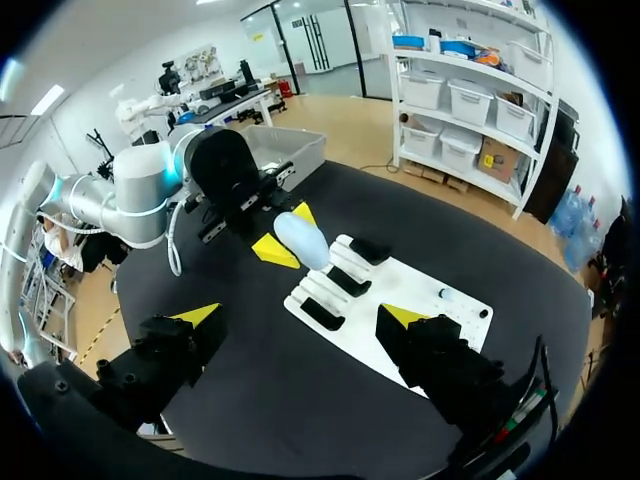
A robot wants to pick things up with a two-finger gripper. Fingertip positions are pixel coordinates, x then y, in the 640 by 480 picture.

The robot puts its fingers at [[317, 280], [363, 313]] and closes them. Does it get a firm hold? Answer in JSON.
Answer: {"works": false, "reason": "slips"}

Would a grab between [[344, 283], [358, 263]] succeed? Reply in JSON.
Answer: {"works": false, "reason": "finger_hits_object"}

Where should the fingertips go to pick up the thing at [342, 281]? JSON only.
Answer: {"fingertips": [[339, 297], [356, 275]]}

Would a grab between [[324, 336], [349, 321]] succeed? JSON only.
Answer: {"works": true}

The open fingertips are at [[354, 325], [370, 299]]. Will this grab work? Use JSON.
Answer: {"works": false, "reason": "finger_hits_object"}

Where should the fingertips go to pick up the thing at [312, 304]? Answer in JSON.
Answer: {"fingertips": [[314, 330], [333, 306]]}

